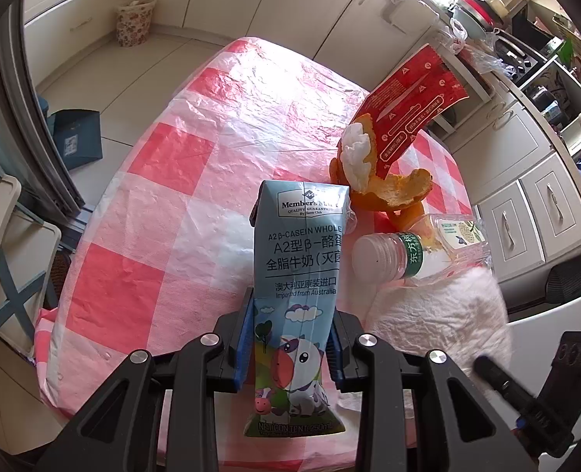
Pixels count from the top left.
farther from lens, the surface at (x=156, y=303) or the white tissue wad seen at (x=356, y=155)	The white tissue wad seen at (x=356, y=155).
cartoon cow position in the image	(x=307, y=368)
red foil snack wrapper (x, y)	(x=411, y=110)
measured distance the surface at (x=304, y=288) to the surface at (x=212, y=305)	2.6 in.
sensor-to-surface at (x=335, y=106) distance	10.8 in.
